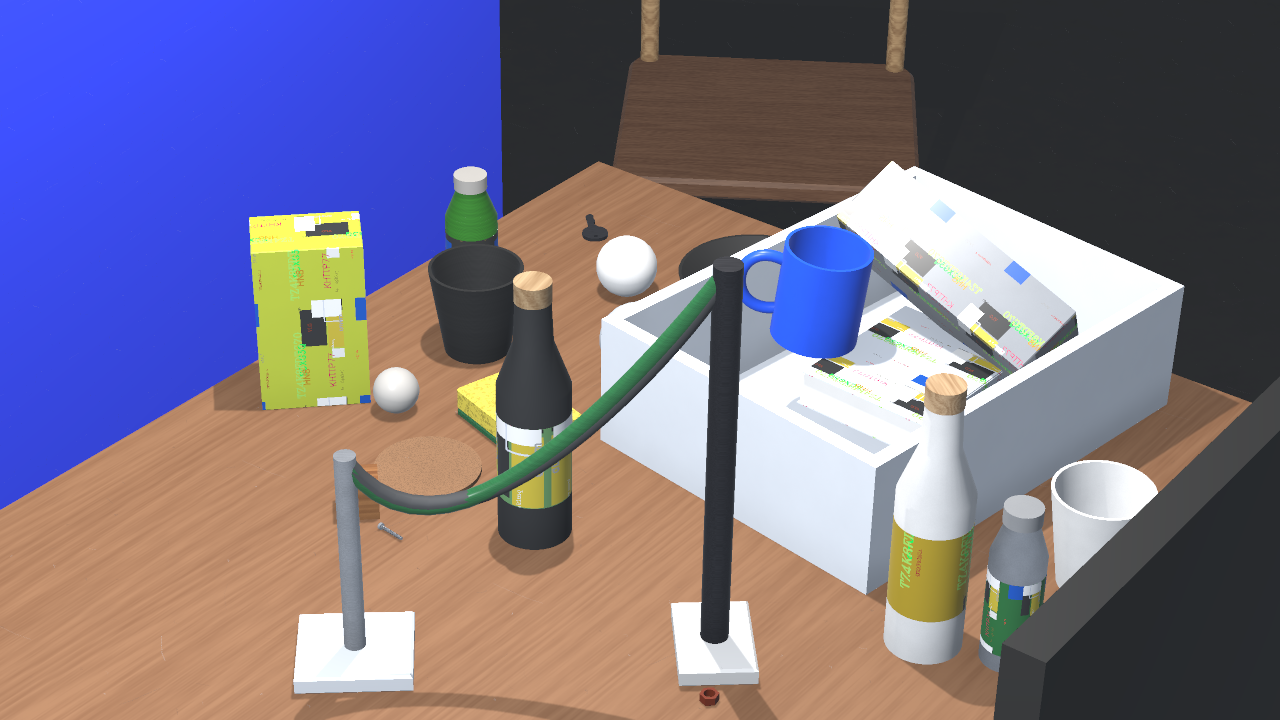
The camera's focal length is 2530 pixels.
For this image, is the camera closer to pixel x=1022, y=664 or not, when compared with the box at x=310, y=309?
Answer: yes
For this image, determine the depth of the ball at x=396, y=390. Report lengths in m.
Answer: 2.16 metres
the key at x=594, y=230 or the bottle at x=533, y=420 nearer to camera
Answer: the bottle
